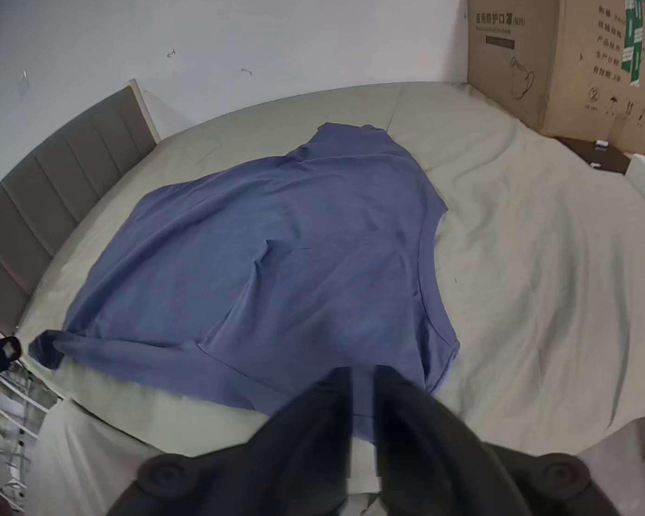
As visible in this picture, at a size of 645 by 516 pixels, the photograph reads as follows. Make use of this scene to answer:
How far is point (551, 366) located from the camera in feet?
0.512

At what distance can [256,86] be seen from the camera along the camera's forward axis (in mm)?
963

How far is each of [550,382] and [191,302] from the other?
0.383m

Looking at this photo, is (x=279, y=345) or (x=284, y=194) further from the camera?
(x=284, y=194)

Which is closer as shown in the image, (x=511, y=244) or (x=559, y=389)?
(x=559, y=389)

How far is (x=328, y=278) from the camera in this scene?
0.274m

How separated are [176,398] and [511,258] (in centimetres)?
38.8

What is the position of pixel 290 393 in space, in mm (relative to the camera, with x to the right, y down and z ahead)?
(-29, 111, 199)

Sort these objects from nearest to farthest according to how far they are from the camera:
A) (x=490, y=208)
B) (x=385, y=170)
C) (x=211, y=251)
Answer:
(x=490, y=208) < (x=211, y=251) < (x=385, y=170)

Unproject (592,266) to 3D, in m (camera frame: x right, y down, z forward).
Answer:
(0.321, 0.009, 0.201)

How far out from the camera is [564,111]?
0.376 metres

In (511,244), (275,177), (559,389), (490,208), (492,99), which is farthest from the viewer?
(492,99)

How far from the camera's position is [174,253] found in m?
0.369

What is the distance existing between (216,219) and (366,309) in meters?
0.285

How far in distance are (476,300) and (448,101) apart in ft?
2.278

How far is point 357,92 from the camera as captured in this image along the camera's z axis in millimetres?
817

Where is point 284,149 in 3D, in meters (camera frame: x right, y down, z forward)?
(-0.086, -0.234, 0.543)

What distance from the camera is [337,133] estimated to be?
0.497 metres

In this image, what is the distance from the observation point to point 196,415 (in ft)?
0.676

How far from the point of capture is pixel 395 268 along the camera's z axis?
265 millimetres

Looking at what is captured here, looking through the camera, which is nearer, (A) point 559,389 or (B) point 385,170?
(A) point 559,389

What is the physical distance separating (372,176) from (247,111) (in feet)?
2.710

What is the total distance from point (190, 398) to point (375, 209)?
12.07 inches
